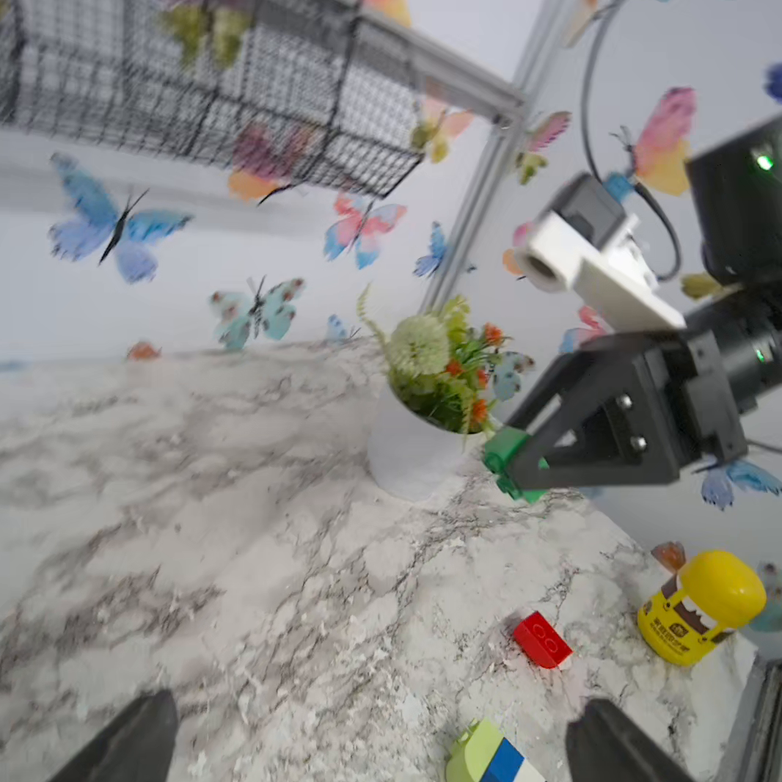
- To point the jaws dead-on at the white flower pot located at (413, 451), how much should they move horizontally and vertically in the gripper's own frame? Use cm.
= right: 5.0; down: 16.9
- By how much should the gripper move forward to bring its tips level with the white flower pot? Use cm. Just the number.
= 41.2
